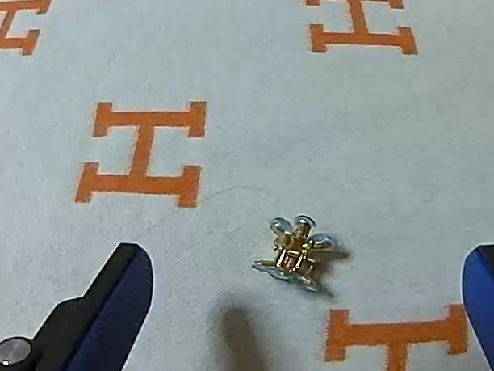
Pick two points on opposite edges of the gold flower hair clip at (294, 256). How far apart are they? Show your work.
Real size ≈ 2.1 cm
Edges: (285, 281), (310, 217)
Size in pixels = √((310 - 285)² + (281 - 217)²) = 69 px
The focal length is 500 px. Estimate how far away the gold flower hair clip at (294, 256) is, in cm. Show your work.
Depth = focal length × real size / size in pixels = 500 × 2.1 / 69 = 15.2 cm
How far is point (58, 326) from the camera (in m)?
0.079
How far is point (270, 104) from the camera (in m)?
0.189
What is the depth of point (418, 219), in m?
0.163
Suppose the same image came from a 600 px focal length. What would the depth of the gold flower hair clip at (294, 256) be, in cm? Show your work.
Depth = focal length × real size / size in pixels = 600 × 2.1 / 69 = 18.3 cm
